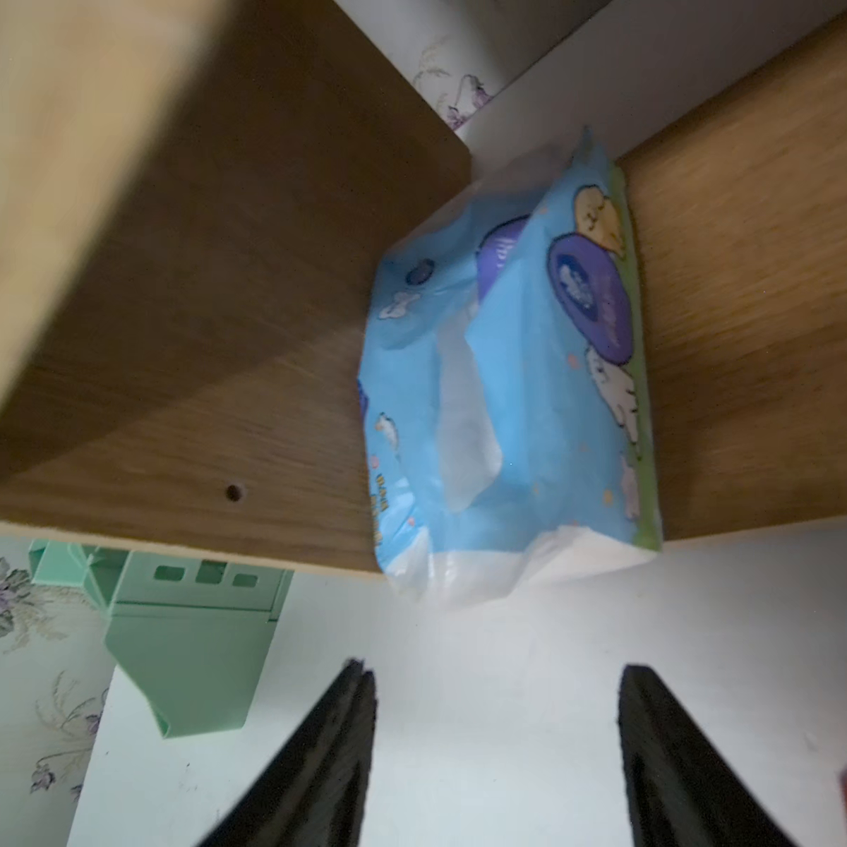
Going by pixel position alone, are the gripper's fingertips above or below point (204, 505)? below
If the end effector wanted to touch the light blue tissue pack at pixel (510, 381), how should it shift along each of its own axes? right: 0.6 cm / up: 4.1 cm / forward: 5.3 cm
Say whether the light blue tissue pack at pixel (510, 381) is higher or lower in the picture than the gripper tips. higher
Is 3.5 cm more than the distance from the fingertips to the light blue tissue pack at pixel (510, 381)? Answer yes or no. no
